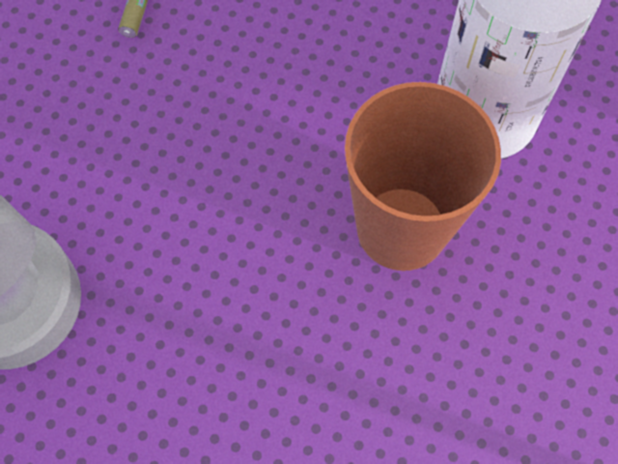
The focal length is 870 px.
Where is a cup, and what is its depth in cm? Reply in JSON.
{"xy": [417, 170], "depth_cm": 57.2}
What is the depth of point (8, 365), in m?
0.539
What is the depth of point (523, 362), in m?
0.553
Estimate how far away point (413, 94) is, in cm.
50.3
